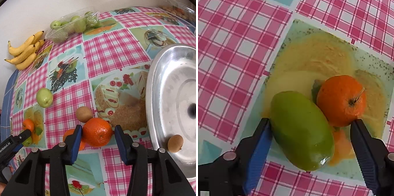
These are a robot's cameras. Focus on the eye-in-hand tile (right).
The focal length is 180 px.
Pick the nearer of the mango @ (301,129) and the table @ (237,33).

The mango is closer.

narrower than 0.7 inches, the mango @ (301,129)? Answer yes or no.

no

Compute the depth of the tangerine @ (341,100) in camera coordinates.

That's 11.6 centimetres.

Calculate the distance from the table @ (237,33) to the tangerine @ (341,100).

Around 10.1 centimetres.

